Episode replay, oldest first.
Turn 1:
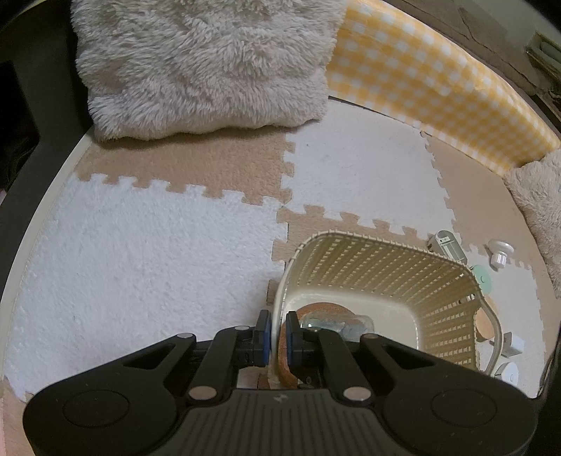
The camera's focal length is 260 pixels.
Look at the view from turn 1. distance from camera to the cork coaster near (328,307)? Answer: 251 millimetres
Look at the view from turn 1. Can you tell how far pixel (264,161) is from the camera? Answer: 329 millimetres
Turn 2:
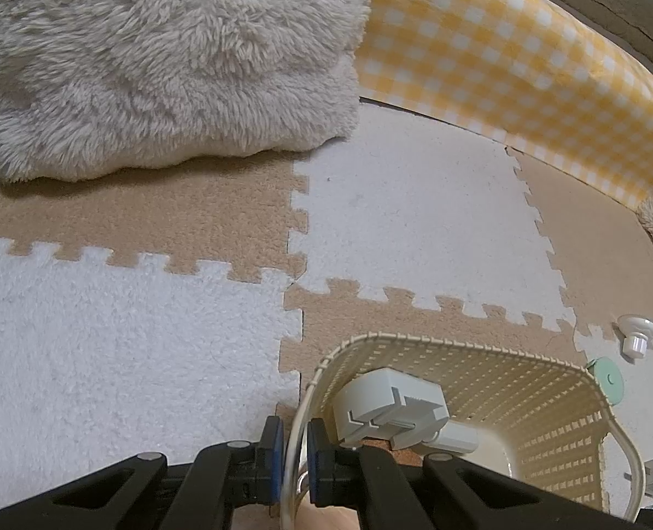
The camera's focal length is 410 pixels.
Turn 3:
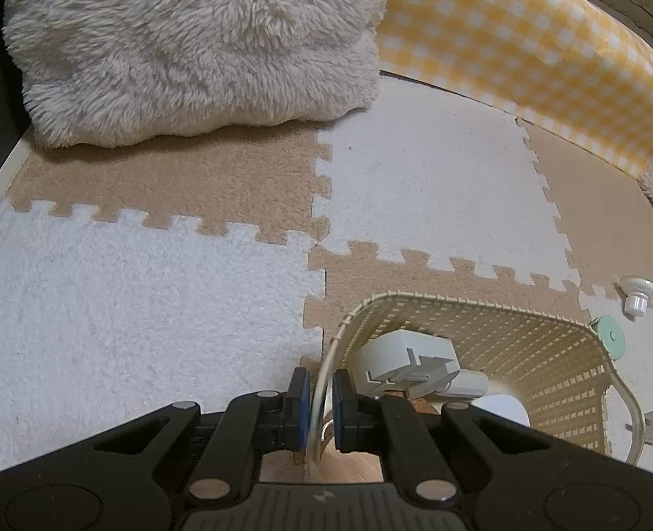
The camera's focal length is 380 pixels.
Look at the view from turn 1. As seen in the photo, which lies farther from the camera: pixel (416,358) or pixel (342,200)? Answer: Pixel (342,200)
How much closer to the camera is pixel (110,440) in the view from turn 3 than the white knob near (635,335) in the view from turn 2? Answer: 280 millimetres
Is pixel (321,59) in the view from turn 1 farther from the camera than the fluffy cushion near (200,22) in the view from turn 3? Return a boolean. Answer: True
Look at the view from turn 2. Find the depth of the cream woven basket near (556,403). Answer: 224 millimetres
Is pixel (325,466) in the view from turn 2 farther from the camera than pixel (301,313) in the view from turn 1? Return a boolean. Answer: False
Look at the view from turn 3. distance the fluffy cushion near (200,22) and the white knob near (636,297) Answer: 504 millimetres
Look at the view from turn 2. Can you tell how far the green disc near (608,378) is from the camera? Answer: 316 millimetres
